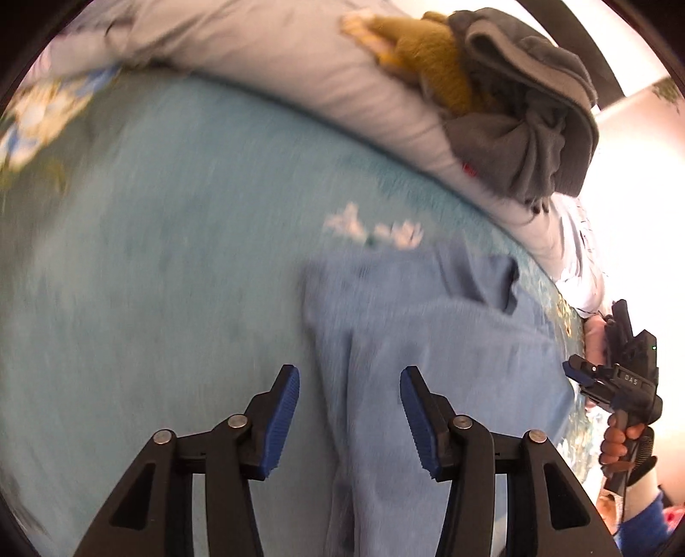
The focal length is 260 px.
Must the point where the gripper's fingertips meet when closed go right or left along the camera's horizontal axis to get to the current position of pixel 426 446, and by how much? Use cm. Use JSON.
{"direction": "right", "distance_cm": 2.6}

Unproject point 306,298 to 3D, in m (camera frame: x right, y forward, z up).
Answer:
(-0.026, 0.178, 0.001)

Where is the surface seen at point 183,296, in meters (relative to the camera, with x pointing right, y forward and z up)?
(-0.112, 0.157, 0.003)

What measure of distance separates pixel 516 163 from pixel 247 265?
0.29m

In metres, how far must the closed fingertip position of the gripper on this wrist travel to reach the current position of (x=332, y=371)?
0.04

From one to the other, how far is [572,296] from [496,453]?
56.1 centimetres

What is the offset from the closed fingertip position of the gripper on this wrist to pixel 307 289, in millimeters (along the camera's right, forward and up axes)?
(-26, 49, 42)

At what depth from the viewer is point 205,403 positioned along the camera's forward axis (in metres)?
0.15

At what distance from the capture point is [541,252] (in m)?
0.34

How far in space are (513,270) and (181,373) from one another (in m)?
0.36

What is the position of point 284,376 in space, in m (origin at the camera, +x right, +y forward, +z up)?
(-0.025, 0.102, -0.031)

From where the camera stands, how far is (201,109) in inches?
7.38

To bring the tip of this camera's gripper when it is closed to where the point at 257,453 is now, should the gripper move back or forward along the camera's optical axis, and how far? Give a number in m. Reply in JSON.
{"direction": "back", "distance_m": 0.067}

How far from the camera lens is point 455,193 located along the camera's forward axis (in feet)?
0.93

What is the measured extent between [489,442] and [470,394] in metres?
0.17

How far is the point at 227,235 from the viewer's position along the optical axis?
0.555 ft

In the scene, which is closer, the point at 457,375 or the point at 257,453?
the point at 257,453

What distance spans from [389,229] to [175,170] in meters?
0.19

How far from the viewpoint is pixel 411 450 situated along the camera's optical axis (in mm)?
166

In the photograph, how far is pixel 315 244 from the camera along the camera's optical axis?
0.19 m

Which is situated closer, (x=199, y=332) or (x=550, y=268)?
(x=199, y=332)

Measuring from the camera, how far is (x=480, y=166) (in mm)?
233

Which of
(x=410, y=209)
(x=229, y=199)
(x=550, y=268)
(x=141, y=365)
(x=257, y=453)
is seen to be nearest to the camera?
(x=257, y=453)

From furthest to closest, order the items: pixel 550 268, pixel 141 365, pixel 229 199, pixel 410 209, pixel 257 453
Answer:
pixel 550 268
pixel 410 209
pixel 229 199
pixel 141 365
pixel 257 453

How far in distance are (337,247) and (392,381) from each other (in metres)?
0.11

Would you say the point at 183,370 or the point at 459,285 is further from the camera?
the point at 459,285

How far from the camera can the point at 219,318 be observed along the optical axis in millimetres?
159
